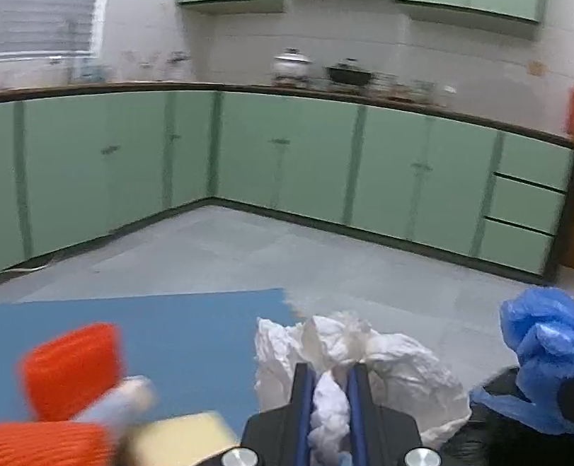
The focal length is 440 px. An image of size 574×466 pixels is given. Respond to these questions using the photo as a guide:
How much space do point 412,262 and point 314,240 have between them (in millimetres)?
535

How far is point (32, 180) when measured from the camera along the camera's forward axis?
1.605m

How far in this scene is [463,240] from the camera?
212.0 centimetres

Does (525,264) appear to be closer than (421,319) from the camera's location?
No

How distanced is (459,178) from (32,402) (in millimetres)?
2106

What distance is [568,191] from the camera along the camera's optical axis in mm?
1792

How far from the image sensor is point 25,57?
1.862m

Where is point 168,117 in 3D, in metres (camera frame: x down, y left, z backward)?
(-0.640, 0.657, -2.274)

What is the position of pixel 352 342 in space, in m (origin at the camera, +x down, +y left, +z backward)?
(0.032, -0.019, -0.124)

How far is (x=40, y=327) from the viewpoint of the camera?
46.7 centimetres

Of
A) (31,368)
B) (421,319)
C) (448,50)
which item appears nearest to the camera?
(31,368)

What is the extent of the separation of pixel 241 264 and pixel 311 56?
165.3 cm

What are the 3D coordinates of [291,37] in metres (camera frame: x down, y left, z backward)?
(-1.382, -0.010, -2.860)

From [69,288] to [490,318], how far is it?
1724 mm

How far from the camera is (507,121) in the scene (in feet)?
7.681

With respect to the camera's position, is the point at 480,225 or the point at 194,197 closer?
the point at 480,225

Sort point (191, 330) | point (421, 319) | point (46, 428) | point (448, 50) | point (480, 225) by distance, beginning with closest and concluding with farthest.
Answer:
point (46, 428)
point (191, 330)
point (421, 319)
point (480, 225)
point (448, 50)

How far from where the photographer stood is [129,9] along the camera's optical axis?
238.4 cm

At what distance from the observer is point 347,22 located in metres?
2.654

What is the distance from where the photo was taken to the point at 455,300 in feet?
5.799

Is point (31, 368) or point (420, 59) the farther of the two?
point (420, 59)

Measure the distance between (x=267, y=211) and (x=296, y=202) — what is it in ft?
0.713

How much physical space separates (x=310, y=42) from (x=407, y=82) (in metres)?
0.883
